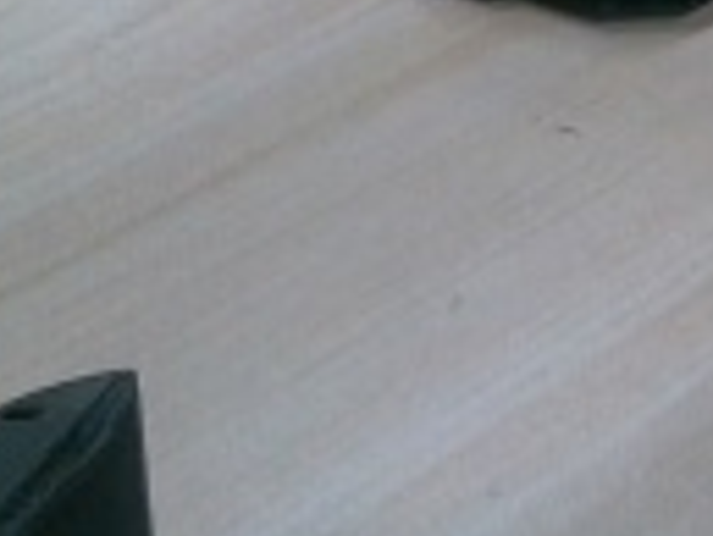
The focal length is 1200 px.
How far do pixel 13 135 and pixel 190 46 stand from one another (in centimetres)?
2.6

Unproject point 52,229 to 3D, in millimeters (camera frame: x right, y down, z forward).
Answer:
(-35, -4, 146)

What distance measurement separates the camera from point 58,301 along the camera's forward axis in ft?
0.462

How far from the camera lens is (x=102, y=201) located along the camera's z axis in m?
0.149

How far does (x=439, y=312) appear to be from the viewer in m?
0.144

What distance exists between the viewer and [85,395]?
0.298 feet

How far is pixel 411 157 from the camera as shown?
15.6 cm

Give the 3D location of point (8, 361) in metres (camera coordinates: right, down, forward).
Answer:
(-0.038, 0.011, 0.136)

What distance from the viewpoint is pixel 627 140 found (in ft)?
0.529

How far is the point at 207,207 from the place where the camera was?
0.150 metres

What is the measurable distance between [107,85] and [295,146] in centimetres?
2.5

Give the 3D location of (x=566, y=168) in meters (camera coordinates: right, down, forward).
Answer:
(0.028, -0.013, 0.157)

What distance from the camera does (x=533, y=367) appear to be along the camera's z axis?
0.141 m

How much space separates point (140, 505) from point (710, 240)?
0.090 meters

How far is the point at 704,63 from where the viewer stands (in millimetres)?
170
